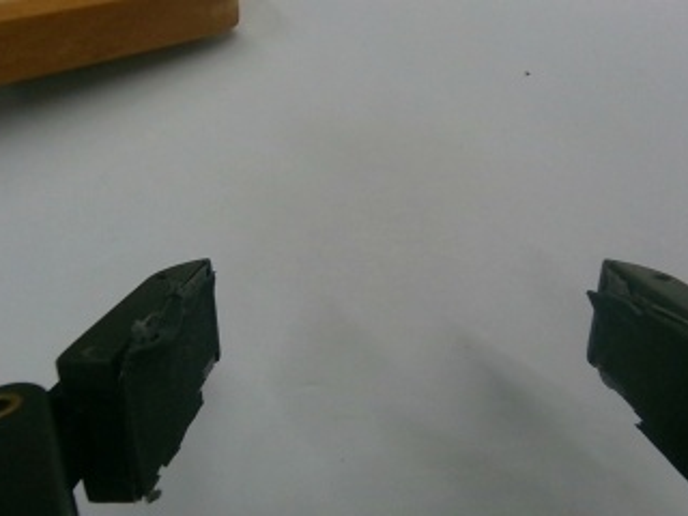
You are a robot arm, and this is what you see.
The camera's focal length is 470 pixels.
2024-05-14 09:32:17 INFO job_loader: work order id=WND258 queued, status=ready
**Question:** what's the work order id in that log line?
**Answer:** WND258

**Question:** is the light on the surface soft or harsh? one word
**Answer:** Soft

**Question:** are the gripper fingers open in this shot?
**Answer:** Yes, they're apart.

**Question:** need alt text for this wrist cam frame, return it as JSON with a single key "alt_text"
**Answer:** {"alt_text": "Two dark, worn gripper fingers held apart above a plain pale surface, with part of a brown wooden object at the top left."}

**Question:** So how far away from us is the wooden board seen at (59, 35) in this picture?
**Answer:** Roughly 6.0 in.

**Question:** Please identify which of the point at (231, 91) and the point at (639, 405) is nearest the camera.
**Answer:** The point at (639, 405) is in front.

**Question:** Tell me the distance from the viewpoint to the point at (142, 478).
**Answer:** 2.6 in.

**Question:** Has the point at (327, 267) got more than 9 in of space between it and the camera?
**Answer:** No.

